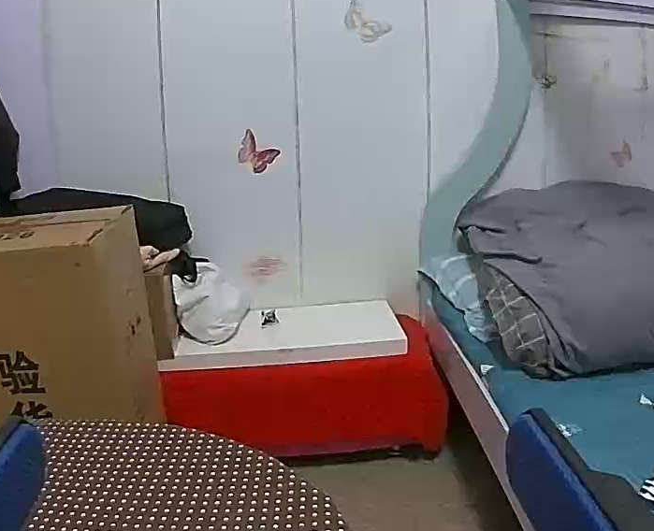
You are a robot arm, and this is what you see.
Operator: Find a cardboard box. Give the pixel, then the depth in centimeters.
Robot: (49, 316), 105 cm
